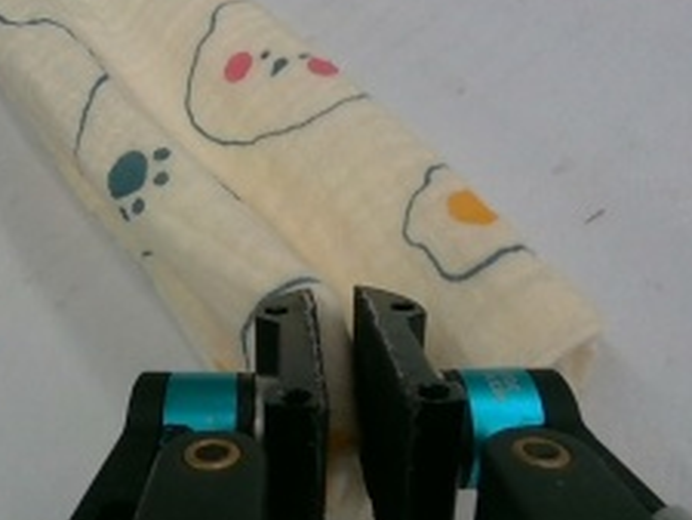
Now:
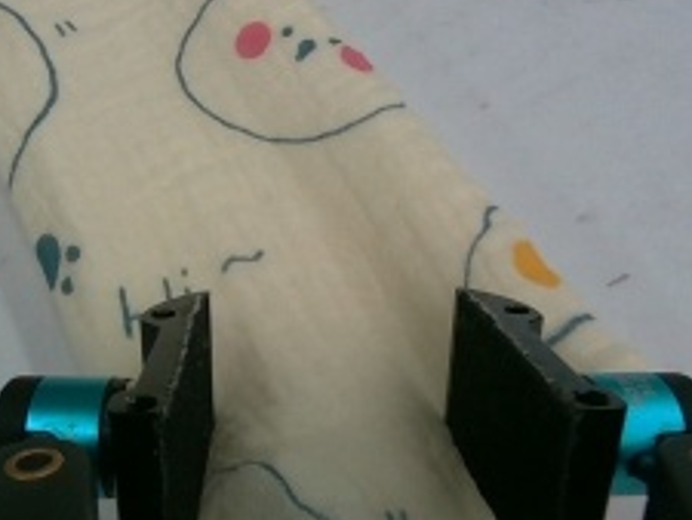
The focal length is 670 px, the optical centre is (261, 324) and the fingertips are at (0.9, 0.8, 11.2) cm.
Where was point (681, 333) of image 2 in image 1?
[656, 252]
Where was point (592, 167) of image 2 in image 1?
[562, 125]
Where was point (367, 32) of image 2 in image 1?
[352, 47]
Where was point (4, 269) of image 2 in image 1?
[71, 296]
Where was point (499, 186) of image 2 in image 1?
[476, 155]
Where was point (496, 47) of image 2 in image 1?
[467, 39]
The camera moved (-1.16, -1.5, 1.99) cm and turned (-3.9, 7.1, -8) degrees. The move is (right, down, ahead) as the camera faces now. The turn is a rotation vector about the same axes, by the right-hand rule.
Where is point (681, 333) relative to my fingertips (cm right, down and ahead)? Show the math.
Same point in image 1: (656, 252)
Lens distortion: small
Corrected for the turn = (656, 252) rotated by (3.9, -7.1, 8) degrees = (562, 259)
Shift in x = 562 - 681 = -119 px
Pixels from centre = 562 - 261 = 301 px
Depth = (focal length × move right - pixels from centre × move ahead) / shift = (670 × (-1.16) - 301 × 1.99) / (-119) = (-777.2 - 598.99) / (-119) = -1376.19 / (-119) = 11.6 cm
Right of the camera = (x - centre x) × depth / focal length = (681 - 261) × 11.6 / 670 = 7.3 cm
Down from the camera = (y - centre y) × depth / focal length = (333 - 324) × 11.6 / 670 = 0.2 cm
From the fingertips = (right, down, depth) - fingertips = (7.3, 0.2, 11.6) - (0.9, 0.8, 11.2) = (6.4, -0.6, 0.4) cm
Between the fingers? no
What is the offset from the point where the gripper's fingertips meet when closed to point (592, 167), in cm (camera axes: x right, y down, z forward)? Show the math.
Same point in image 1: (562, 125)
Lens distortion: small
Corrected for the turn = (562, 125) rotated by (3.9, -7.1, 8) degrees = (499, 123)
Shift in x = 499 - 592 = -93 px
Pixels from centre = 499 - 261 = 238 px
Depth = (focal length × move right - pixels from centre × move ahead) / shift = (670 × (-1.16) - 238 × 1.99) / (-93) = (-777.2 - 473.62) / (-93) = -1250.82 / (-93) = 13.4 cm
Right of the camera = (x - centre x) × depth / focal length = (592 - 261) × 13.4 / 670 = 6.6 cm
Down from the camera = (y - centre y) × depth / focal length = (167 - 324) × 13.4 / 670 = -3.1 cm
From the fingertips = (right, down, depth) - fingertips = (6.6, -3.1, 13.4) - (0.9, 0.8, 11.2) = (5.7, -3.9, 2.2) cm
Between the fingers? no
